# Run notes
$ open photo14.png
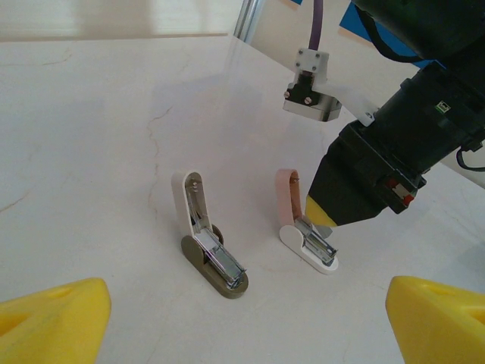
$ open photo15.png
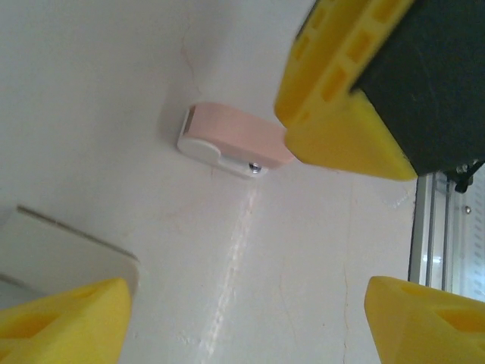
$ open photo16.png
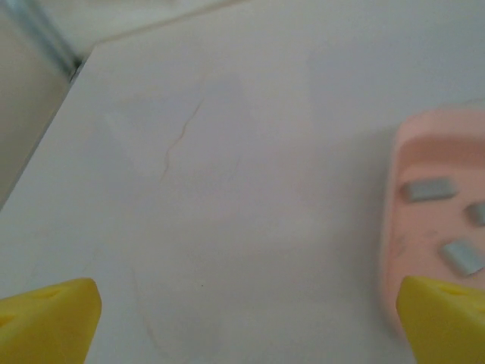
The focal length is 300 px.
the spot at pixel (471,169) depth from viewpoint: 192 millimeters
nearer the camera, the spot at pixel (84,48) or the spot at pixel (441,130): The spot at pixel (441,130)
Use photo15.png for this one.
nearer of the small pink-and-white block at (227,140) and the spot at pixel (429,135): The spot at pixel (429,135)
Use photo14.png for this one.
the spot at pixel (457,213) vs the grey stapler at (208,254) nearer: The grey stapler at (208,254)
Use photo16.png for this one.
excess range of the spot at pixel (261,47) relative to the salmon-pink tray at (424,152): 154 millimeters
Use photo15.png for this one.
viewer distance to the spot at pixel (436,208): 324 millimeters
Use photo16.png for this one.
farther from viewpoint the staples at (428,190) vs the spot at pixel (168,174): The spot at pixel (168,174)
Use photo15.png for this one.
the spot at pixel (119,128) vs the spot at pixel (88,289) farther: The spot at pixel (119,128)
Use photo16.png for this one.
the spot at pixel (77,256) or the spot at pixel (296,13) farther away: The spot at pixel (296,13)
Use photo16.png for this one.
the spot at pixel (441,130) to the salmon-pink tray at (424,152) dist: 16 millimeters
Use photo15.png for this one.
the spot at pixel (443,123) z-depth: 76 millimeters
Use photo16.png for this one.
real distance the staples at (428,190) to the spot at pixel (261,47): 248 millimeters
